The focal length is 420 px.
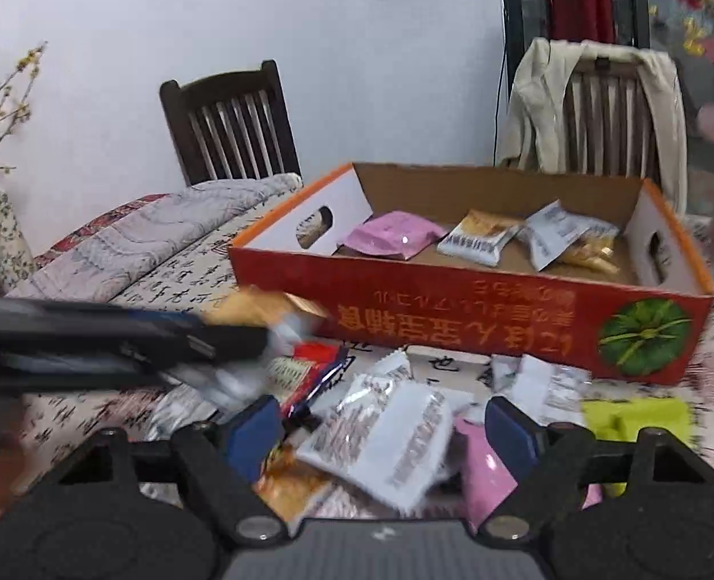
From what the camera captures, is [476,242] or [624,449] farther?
[476,242]

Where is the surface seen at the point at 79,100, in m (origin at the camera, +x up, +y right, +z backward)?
(0.361, -0.533, -0.618)

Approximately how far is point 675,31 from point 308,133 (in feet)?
5.557

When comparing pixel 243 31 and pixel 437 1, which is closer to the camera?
pixel 243 31

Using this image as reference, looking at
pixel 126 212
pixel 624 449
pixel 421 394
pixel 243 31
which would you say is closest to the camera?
pixel 624 449

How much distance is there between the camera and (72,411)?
263 millimetres

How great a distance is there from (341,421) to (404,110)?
1718 millimetres

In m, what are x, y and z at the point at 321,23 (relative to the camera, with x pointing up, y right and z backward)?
(0.939, -0.139, -1.277)

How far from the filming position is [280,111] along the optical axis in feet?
3.633

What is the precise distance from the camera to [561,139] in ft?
3.197

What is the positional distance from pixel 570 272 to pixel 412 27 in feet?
5.149

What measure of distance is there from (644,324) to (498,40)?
1654mm

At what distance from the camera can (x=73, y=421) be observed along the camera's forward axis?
0.829ft

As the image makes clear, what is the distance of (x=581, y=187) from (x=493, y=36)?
1438mm

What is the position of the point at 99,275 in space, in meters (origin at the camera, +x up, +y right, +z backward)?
(0.020, -0.311, -0.442)

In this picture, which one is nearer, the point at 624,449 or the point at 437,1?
the point at 624,449

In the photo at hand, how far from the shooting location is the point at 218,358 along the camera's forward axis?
13.4 cm

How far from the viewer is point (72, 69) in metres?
0.581

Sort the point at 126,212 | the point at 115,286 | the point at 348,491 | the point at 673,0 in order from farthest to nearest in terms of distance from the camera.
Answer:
1. the point at 673,0
2. the point at 126,212
3. the point at 115,286
4. the point at 348,491

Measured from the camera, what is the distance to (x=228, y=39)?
0.933 m

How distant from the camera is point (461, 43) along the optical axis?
58.01 inches

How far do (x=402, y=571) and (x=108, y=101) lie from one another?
0.911m

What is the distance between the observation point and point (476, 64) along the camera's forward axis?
149.7 cm
